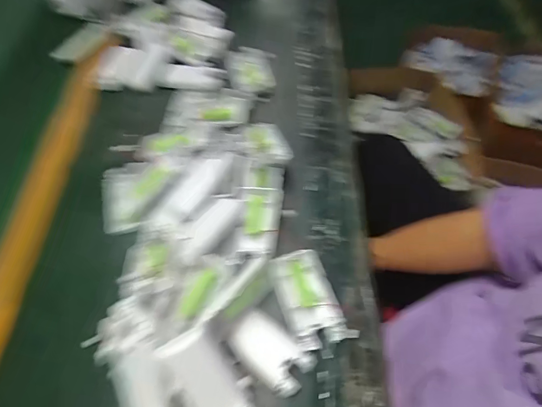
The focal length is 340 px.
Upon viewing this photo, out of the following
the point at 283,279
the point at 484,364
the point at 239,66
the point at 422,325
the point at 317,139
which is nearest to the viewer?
the point at 484,364

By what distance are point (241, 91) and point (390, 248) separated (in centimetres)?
31.2

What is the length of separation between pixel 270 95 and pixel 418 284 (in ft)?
1.246

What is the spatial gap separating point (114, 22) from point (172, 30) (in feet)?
0.452

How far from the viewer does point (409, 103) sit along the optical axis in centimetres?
83.4

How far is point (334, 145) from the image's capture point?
17.54 inches

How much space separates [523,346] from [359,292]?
0.142 m

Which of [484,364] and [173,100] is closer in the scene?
[484,364]

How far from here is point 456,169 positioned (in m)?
0.723

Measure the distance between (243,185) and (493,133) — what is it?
2.833 ft

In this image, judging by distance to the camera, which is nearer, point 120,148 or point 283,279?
point 283,279

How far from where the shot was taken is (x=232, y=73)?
50.9 cm

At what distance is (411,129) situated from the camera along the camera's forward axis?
75.7 centimetres

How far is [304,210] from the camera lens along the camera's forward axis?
1.289 ft

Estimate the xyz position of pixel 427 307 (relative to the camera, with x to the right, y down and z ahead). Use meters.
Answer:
(0.195, 0.129, 0.418)

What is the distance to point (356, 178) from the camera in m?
0.425

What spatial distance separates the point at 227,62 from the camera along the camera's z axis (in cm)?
51.6

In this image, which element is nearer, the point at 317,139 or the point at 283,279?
the point at 283,279

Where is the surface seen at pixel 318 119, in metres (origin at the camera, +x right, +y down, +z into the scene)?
(0.065, -0.115, 0.462)

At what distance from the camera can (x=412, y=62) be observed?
112.7cm

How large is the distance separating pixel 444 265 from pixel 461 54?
988 millimetres

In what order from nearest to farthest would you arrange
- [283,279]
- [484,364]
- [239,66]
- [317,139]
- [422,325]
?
[484,364]
[283,279]
[422,325]
[317,139]
[239,66]

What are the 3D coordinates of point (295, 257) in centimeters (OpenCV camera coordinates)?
(2.6, 5.7, 35.7)
